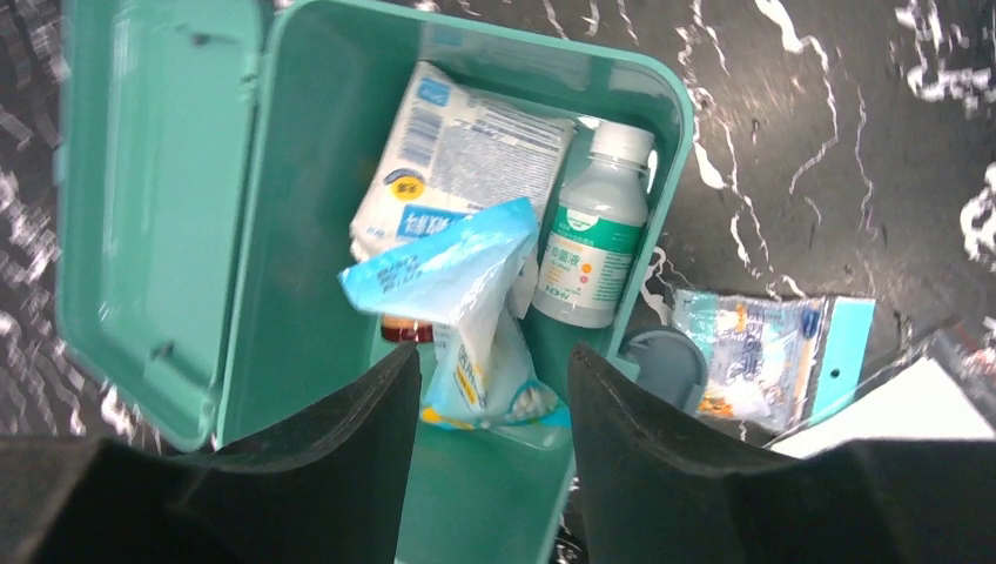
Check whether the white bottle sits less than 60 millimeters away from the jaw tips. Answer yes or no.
No

